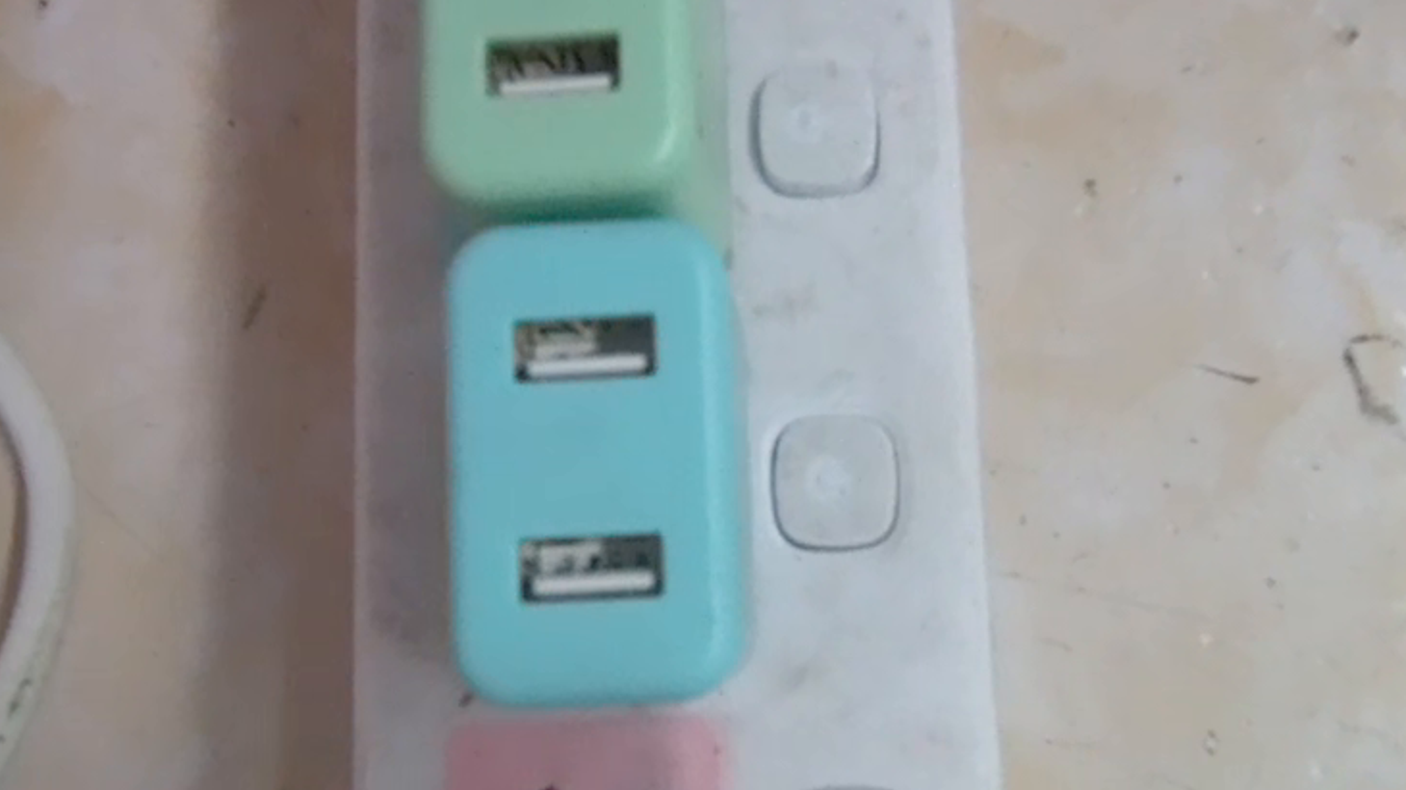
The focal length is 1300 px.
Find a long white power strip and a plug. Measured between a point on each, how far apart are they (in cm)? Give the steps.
Long white power strip: pixel (852, 717), depth ≈ 15.5 cm
Plug: pixel (596, 349), depth ≈ 11.8 cm
Gap across the image ≈ 4.7 cm
Depth gap = 15.5 - 11.8 = 3.7 cm
Distance = √(gap across the image² + depth gap²) = √(4.7² + 3.7²) = 6.0 cm
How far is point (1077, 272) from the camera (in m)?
0.19
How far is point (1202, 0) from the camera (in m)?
0.20
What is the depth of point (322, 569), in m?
0.19
